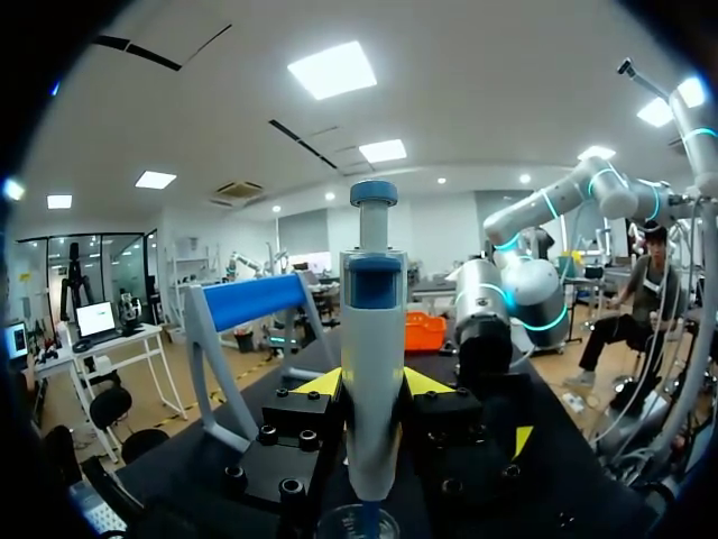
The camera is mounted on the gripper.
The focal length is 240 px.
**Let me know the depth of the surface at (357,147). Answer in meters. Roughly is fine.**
~2.94 m

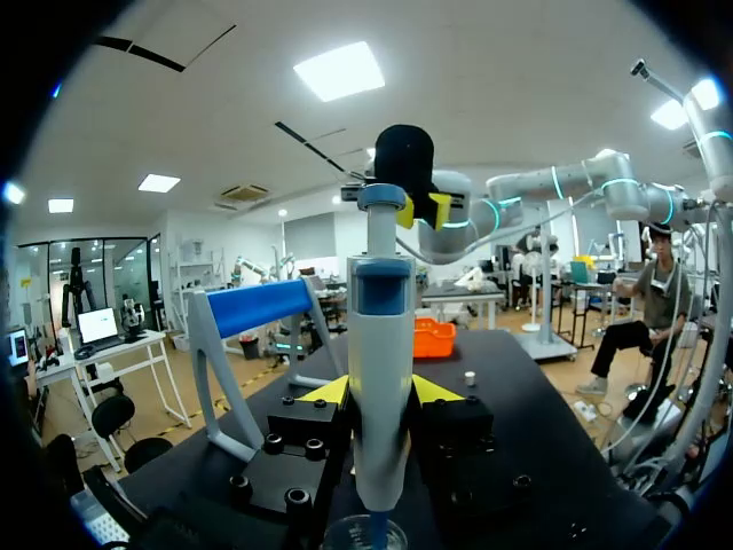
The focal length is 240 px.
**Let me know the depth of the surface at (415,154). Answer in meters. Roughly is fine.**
~0.24 m

